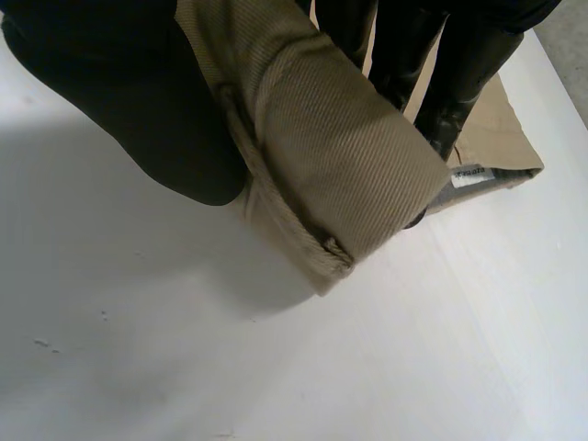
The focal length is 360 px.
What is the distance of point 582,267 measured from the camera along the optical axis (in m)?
0.352

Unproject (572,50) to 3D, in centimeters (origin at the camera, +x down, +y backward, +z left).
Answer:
(-26.3, -56.6, -44.4)

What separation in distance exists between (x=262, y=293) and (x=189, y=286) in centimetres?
2.9

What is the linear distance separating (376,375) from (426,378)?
0.036m

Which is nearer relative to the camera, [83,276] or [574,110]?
[83,276]

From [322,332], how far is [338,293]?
0.064 feet

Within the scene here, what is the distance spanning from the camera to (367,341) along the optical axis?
167 millimetres

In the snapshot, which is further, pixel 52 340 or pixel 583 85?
pixel 583 85

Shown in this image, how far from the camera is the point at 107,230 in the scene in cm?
12.1

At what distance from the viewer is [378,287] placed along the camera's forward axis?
0.592 feet

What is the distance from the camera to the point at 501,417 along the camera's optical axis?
20.6 cm

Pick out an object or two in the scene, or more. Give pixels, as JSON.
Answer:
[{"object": "small label", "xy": [473, 175]}]

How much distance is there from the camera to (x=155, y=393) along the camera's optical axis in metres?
0.115

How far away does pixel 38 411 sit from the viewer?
0.326 feet

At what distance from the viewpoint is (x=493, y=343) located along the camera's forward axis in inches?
8.82

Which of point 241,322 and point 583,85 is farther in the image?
point 583,85

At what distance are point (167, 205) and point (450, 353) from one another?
16.7 centimetres

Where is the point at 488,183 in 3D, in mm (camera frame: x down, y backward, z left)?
(-27, -282, -155)
